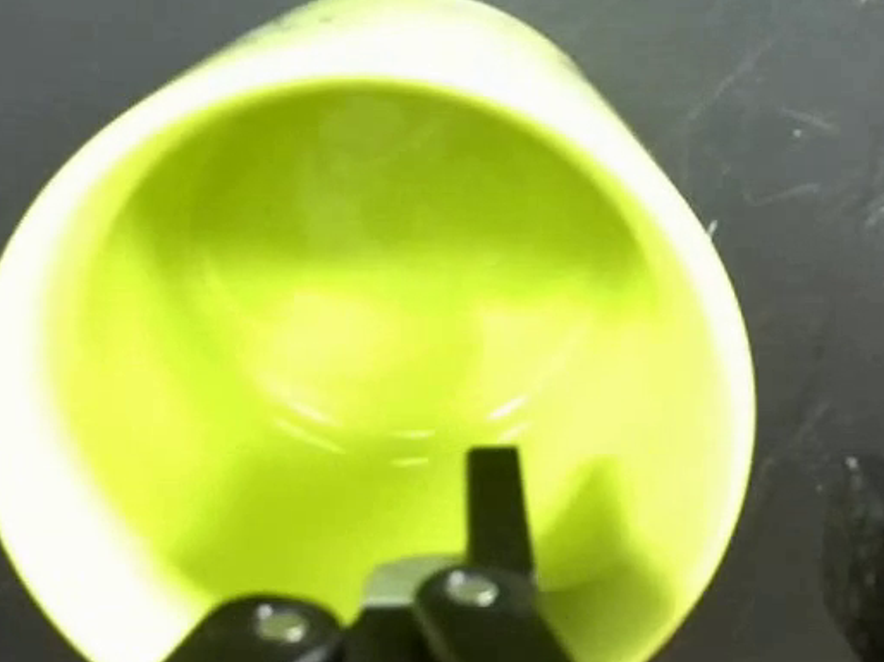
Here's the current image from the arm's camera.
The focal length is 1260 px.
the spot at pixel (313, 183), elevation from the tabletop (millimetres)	16
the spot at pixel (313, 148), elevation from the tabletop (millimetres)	16
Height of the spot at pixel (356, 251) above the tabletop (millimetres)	17
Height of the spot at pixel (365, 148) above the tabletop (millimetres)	15
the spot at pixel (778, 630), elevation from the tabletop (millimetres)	0
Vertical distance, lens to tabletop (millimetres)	223
